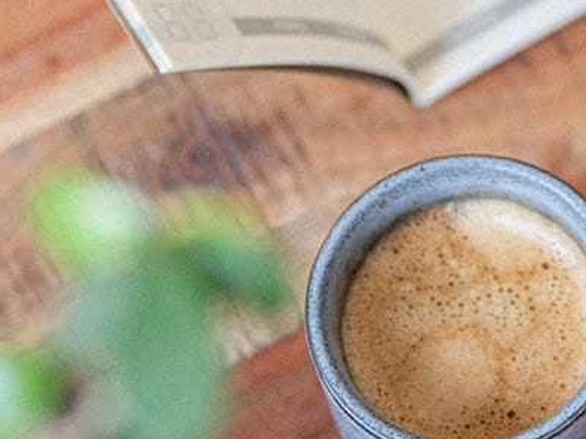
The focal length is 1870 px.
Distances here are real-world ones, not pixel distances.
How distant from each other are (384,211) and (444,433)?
0.25ft

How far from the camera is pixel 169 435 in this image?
0.32 metres

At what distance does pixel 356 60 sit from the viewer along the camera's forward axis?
707mm

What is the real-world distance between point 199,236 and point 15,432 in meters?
0.10

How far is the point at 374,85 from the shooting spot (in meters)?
0.76

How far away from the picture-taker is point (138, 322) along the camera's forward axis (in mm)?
342

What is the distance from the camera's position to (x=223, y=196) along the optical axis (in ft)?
2.50

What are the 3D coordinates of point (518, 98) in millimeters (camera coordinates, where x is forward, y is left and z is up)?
(749, -90, 49)

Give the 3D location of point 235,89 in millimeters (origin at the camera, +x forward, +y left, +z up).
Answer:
(772, 22, 52)

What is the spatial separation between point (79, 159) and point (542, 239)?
0.24 metres

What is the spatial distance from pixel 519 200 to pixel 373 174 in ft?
0.49

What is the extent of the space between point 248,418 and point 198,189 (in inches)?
3.7

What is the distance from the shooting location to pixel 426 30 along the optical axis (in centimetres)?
75

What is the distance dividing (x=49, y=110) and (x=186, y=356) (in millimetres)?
466

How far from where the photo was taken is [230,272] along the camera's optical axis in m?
0.38

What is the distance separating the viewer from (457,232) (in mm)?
622

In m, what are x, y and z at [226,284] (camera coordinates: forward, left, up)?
(0.38, 0.01, -0.01)

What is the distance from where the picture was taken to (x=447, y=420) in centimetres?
61
